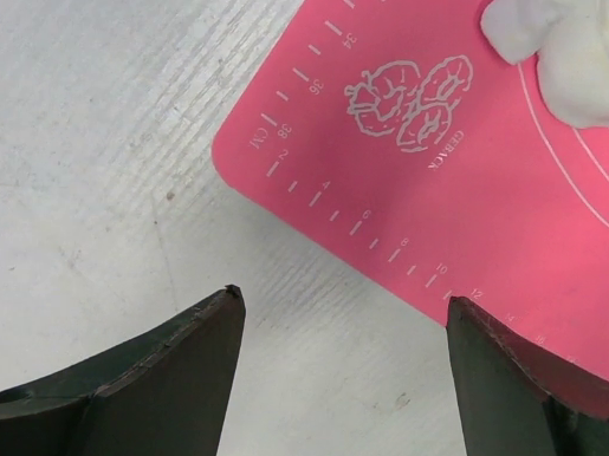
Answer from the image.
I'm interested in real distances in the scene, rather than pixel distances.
point (558, 219) ↔ point (14, 170) distance	20 centimetres.
more distant: point (156, 40) or point (57, 390)	Point (156, 40).
point (558, 219) z distance from camera	19 centimetres.
